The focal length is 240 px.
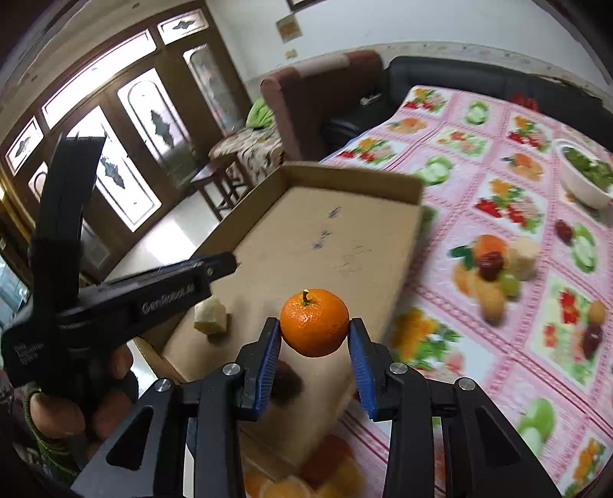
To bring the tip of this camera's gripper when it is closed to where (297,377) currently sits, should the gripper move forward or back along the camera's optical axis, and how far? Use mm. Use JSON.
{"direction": "forward", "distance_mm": 38}

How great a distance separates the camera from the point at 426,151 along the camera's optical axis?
0.320 metres

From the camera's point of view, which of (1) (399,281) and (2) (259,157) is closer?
(1) (399,281)

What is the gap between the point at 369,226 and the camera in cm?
25.0

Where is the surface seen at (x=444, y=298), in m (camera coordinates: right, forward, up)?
(0.115, 0.181, -0.030)

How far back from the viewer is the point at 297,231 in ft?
0.895

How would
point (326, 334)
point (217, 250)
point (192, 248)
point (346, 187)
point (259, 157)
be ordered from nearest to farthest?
point (326, 334), point (217, 250), point (346, 187), point (259, 157), point (192, 248)

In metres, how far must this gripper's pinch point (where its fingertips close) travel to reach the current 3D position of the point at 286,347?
0.068

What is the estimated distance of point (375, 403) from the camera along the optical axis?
0.064 m

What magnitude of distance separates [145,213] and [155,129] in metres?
1.066

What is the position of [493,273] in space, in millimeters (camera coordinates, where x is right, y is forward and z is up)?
(162, 166, -8)

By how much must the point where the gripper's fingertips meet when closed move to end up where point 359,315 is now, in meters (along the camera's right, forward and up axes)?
(0.038, 0.059, -0.006)

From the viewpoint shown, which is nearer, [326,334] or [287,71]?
[326,334]

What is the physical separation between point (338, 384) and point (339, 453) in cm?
5.5

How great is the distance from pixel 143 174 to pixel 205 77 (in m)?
1.466

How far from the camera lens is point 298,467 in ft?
0.323

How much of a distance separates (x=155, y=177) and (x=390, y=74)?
2719mm

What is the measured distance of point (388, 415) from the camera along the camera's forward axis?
62mm

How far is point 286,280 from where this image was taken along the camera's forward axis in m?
0.230

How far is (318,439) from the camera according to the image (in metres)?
0.109

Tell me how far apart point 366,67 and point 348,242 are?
5.514 feet

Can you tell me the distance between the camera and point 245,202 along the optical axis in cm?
29.1

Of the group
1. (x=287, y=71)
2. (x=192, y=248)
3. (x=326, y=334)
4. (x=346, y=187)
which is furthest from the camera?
(x=192, y=248)

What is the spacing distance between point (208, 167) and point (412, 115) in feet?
5.422

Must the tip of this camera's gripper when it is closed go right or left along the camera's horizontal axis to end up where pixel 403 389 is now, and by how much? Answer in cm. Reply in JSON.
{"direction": "right", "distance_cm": 2.8}

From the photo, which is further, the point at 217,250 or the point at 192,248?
the point at 192,248

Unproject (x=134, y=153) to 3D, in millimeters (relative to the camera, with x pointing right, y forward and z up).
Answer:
(-2077, 1938, 1291)
